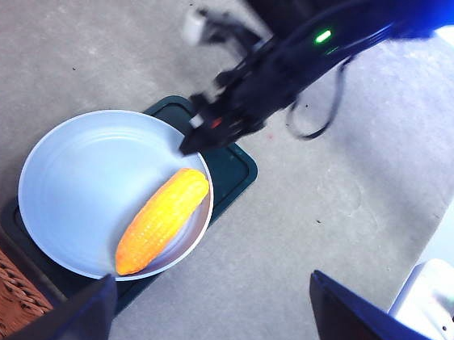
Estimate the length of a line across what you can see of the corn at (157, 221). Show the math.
True size ≈ 4.6 cm
Edges: (141, 208), (174, 235)
Size in pixels = √((174 − 141)² + (235 − 208)²) = 43 px
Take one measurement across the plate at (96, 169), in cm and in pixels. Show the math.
True size ≈ 19.9 cm
Edges: (18, 184), (211, 205)
Size in pixels = √((211 − 18)² + (205 − 184)²) = 194 px
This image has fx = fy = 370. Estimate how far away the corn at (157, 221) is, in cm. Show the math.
Depth = focal length × true size / size in pixels = 370 × 4.6 / 43 = 39.6 cm
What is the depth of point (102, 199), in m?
0.417
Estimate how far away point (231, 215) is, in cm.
45.0
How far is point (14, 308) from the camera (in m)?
0.310
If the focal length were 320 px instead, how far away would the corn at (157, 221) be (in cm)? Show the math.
Depth = focal length × true size / size in pixels = 320 × 4.6 / 43 = 34.2 cm
